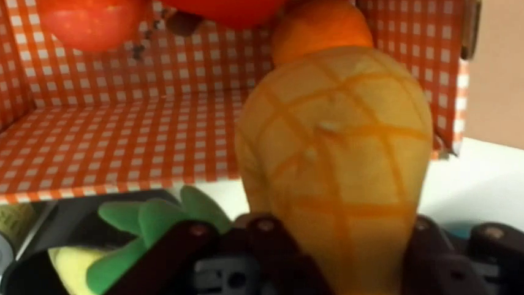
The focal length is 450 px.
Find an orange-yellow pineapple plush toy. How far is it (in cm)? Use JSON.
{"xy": [339, 153], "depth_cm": 11.9}
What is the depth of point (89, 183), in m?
0.205
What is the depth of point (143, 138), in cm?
24.1
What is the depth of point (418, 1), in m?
0.220
